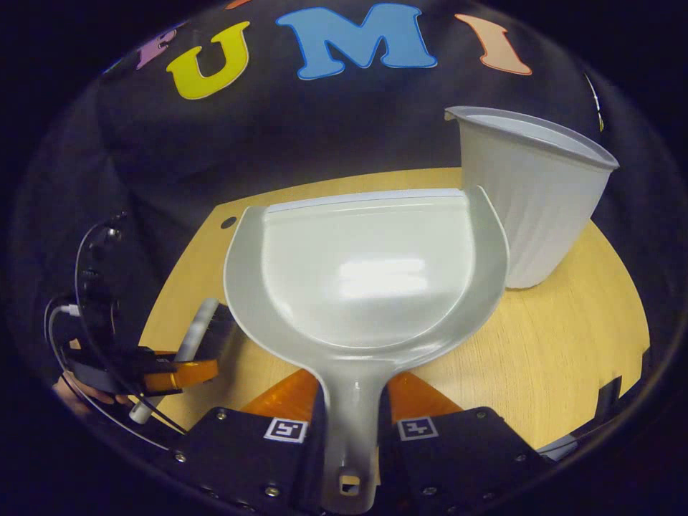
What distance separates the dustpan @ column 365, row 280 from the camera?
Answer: 0.177m
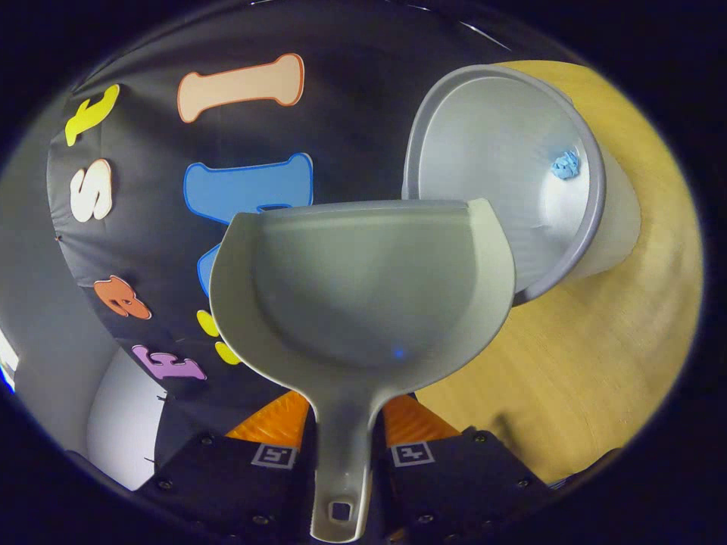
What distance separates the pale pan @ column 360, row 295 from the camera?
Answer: 0.177m
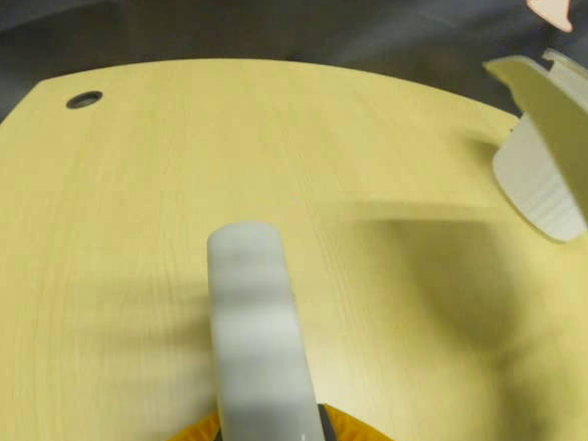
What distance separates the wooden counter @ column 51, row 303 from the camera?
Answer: 0.196m
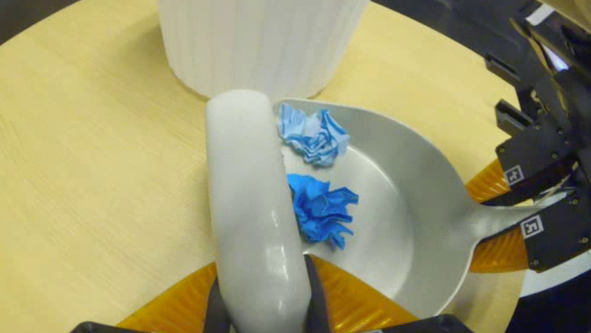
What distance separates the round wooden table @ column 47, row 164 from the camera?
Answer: 0.182m
